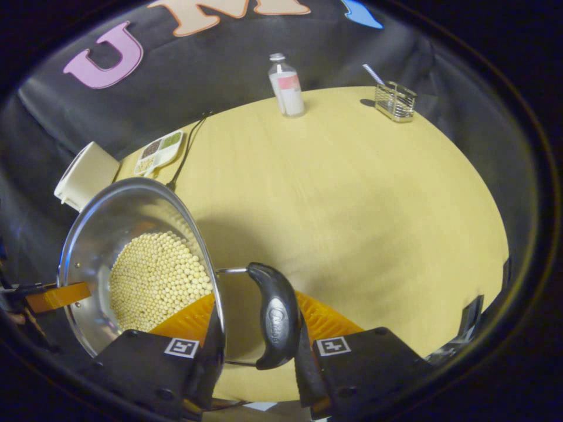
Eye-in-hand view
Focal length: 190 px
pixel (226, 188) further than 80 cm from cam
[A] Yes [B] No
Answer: B
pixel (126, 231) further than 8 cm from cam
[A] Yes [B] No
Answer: A
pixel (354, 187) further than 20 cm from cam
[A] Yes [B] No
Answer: A
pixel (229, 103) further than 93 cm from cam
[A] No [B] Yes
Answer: A
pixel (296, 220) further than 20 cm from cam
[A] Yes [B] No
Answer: A
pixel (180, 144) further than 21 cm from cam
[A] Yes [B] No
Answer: A
